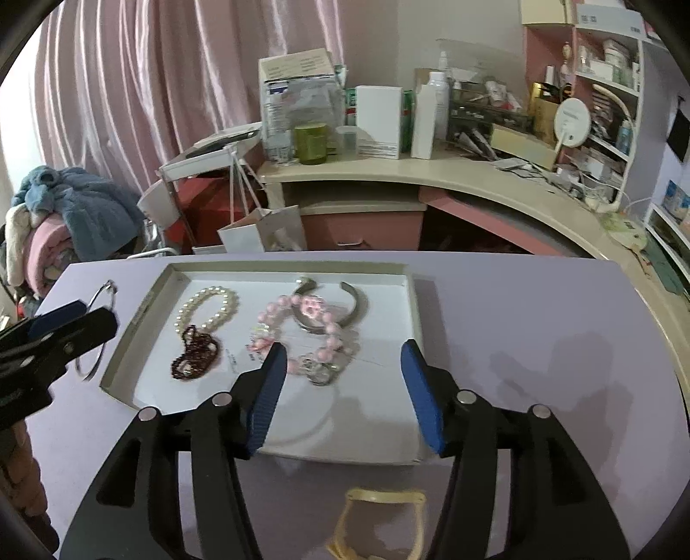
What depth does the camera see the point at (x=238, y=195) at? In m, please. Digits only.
0.561

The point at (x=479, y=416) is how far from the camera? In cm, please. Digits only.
6.5

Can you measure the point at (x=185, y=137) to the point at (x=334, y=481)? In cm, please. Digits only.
106.1

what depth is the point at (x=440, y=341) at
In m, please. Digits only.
0.229

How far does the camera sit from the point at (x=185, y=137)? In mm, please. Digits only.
743

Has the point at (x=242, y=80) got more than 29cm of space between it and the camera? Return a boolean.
true

